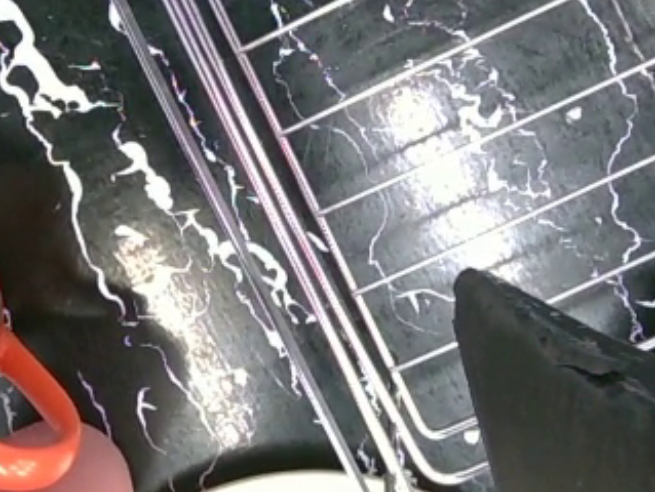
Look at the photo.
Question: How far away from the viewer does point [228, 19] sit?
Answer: 10.9 in.

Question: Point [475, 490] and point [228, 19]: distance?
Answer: 7.9 in.

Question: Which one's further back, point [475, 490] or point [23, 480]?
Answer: Point [475, 490].

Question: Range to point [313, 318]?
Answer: 11.9 in.

